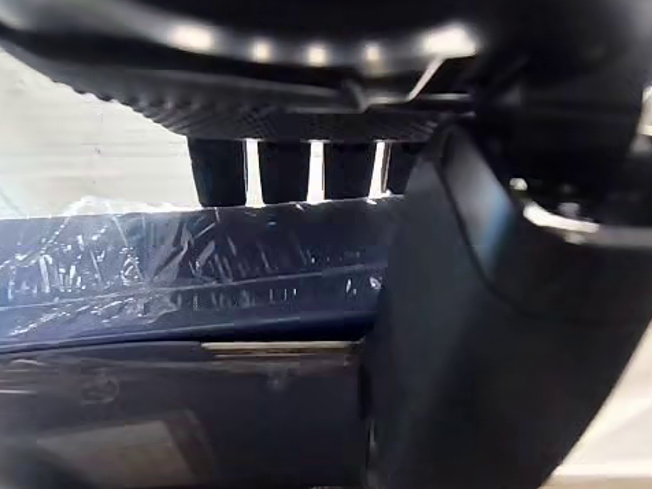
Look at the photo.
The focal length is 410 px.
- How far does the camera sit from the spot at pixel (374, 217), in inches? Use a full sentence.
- Looking through the camera, the spot at pixel (374, 217) is about 3.4 in away.
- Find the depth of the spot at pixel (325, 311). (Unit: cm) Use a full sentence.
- The camera sees the spot at pixel (325, 311) at a depth of 7.6 cm.
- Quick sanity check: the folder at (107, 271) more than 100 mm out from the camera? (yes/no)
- No
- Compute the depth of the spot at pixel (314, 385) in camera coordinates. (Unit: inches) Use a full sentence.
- The spot at pixel (314, 385) appears at a camera distance of 3.2 in.
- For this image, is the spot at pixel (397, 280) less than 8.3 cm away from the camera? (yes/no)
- Yes
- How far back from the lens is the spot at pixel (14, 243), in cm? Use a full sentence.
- From the lens, the spot at pixel (14, 243) is about 8.2 cm away.
